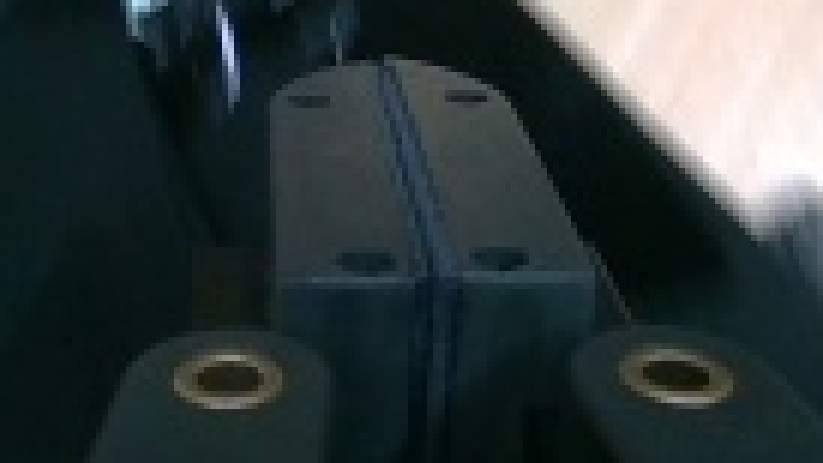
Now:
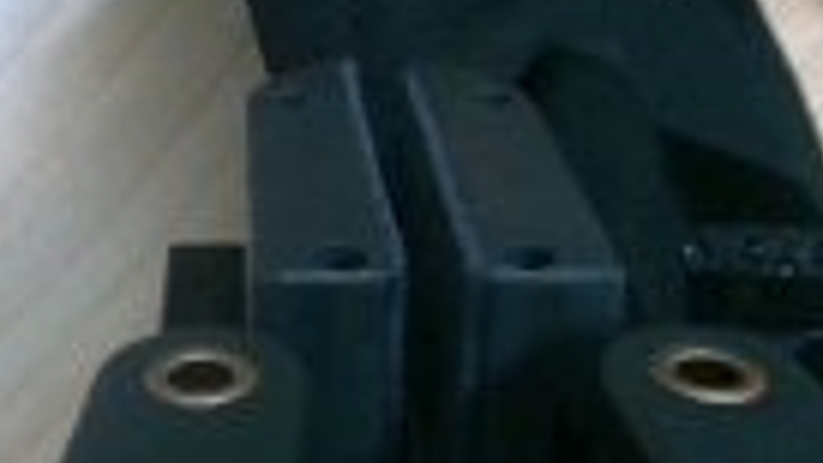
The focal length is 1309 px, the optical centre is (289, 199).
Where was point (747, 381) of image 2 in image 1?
on the gripper
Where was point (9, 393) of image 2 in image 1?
out of view
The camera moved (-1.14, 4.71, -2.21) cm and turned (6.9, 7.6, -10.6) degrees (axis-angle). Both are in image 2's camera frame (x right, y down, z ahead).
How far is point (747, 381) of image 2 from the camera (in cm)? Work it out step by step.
Match in image 1: it moves with the camera, so can't triangulate
Depth ~ 7.6 cm
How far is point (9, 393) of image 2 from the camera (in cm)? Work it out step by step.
Match in image 1: out of view, so can't triangulate
Depth ~ 13.6 cm
